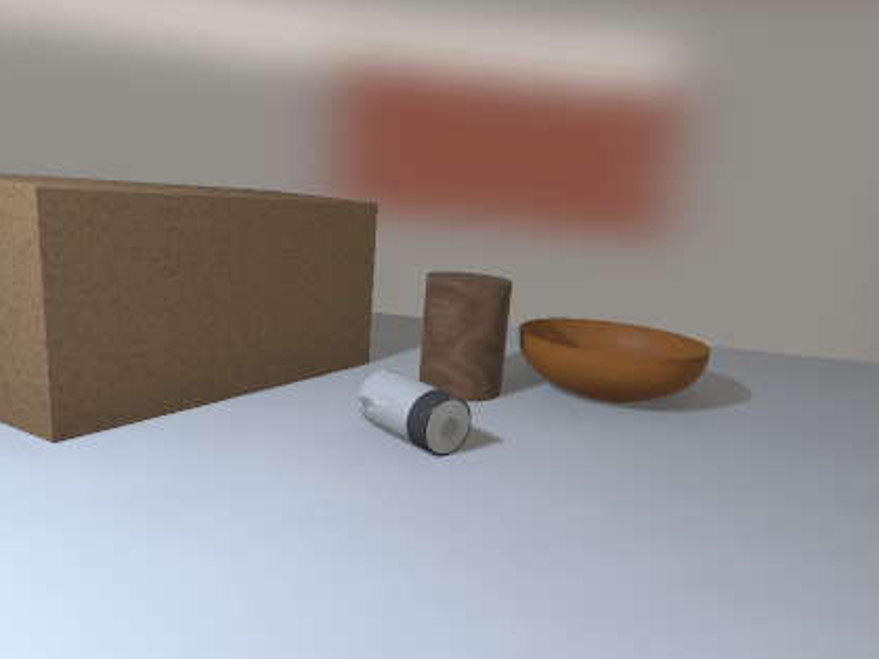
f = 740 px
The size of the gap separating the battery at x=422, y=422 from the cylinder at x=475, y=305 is 0.057 metres.
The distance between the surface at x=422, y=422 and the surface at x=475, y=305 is 0.127 metres.
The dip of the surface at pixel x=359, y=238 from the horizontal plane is 90°.
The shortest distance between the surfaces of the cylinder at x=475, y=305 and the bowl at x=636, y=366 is 0.014 metres.
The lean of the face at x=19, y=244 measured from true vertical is 0°.
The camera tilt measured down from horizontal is 11°.
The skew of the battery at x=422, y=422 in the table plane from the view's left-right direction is 51°.
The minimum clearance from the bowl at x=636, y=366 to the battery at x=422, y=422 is 0.111 metres.
